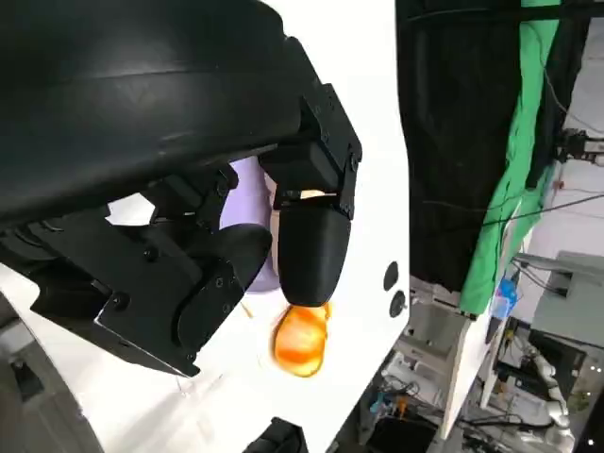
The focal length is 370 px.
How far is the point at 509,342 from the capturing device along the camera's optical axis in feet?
7.106

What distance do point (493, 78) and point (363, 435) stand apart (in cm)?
113.6

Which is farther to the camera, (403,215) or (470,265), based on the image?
(470,265)

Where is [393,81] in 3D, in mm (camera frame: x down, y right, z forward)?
(-206, 121, 520)

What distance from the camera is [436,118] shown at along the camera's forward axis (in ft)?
2.780

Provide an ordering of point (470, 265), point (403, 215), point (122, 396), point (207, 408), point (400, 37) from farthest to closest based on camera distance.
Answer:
point (470, 265) → point (400, 37) → point (403, 215) → point (207, 408) → point (122, 396)

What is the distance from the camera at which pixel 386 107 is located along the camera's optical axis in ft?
1.712

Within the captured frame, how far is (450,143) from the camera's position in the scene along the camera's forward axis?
2.798 ft

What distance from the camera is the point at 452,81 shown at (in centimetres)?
79.5

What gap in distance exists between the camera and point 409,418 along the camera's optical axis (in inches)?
82.72

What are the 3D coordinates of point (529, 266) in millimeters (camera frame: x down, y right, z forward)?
(141, 813, 1345)

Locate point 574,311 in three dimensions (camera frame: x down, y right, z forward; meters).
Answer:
(0.261, 0.828, 1.138)

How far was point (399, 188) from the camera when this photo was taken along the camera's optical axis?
0.615 meters

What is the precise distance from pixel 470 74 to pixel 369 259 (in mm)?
483

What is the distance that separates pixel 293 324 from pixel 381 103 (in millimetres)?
317

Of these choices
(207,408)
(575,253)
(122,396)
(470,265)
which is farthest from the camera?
(575,253)

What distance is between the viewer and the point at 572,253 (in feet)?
4.496

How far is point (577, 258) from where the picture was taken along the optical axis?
4.318 ft

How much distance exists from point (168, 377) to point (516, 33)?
0.814 metres

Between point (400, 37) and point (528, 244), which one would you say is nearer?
point (400, 37)

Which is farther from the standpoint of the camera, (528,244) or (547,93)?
(528,244)

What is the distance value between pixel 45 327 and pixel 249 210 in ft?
0.593

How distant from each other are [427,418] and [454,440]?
0.191m
